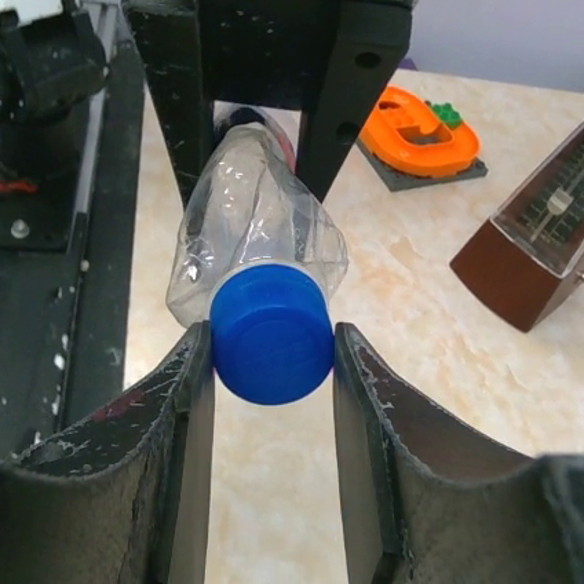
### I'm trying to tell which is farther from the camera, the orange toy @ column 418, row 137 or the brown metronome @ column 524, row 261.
orange toy

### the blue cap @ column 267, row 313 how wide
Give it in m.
0.028

